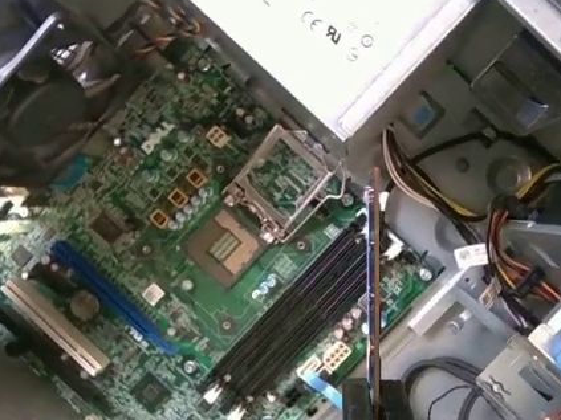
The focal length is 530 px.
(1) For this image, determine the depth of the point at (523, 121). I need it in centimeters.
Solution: Its depth is about 20.0 cm.
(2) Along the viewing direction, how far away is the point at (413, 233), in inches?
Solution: 13.8 in.
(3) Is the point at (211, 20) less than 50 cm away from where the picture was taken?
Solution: yep
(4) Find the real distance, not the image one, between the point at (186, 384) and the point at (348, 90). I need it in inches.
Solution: Roughly 9.7 in in a straight line.
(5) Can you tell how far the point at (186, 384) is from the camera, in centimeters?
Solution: Roughly 36.3 cm.
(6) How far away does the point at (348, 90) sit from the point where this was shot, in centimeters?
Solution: The depth is 20.7 cm.
